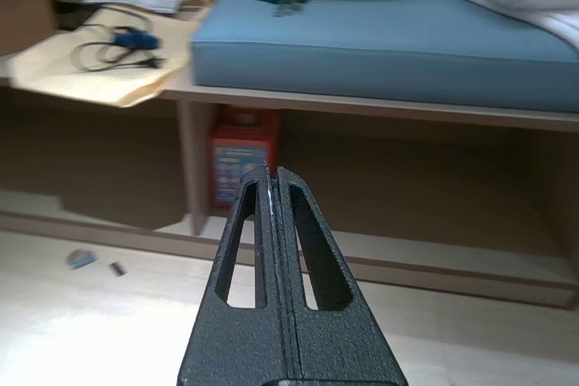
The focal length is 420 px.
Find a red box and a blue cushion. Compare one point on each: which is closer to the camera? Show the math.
Red box: at (245, 132), depth ≈ 90.1 cm
Blue cushion: at (390, 39), depth ≈ 64.3 cm
Comparison: 64.3 < 90.1
Closer: blue cushion
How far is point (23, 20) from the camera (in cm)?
83.0
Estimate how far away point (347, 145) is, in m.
1.17
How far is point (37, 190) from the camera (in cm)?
104.7
